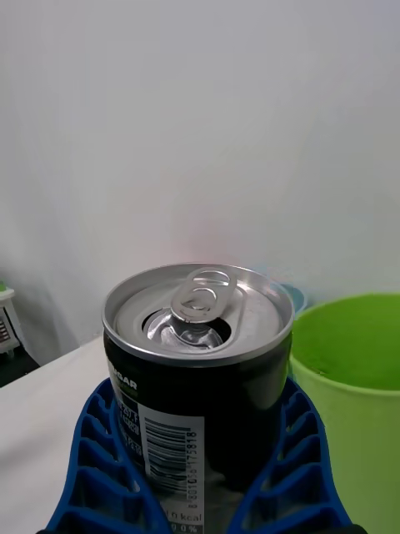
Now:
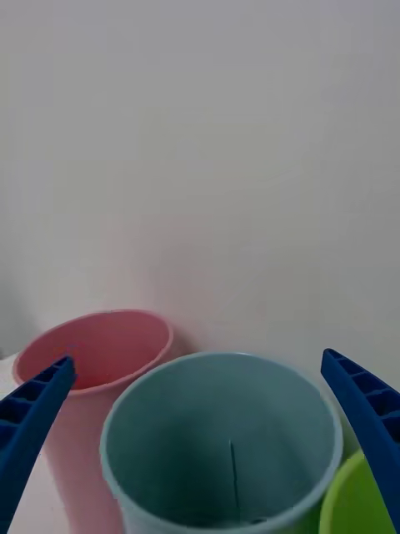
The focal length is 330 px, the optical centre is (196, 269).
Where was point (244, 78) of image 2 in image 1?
[234, 113]
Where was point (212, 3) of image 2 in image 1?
[211, 74]
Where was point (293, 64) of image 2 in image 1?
[258, 102]
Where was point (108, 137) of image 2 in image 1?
[157, 158]
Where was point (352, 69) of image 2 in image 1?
[286, 102]
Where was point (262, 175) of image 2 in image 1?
[252, 166]
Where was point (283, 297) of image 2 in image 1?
[276, 239]
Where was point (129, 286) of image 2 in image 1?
[180, 258]
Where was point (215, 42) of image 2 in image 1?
[215, 94]
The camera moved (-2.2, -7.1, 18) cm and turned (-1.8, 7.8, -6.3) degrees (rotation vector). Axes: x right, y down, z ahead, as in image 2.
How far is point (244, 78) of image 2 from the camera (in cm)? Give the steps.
In image 1: (234, 113)
Lens distortion: small
Corrected for the turn = (234, 113) rotated by (1.8, -7.8, 6.3) degrees = (207, 104)
Parallax in x = 207 - 244 = -37 px
Pixels from centre = 207 - 196 = 11 px
Depth = (focal length · move right - pixels from centre · move ahead) / parallax = (330 · (-2.2) - 11 · 18) / (-37) = (-726 - 198) / (-37) = -924 / (-37) = 25.0 cm
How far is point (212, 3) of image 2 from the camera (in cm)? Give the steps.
In image 1: (211, 74)
Lens distortion: too large to triangulate
Depth by eye ≈ 24.4 cm
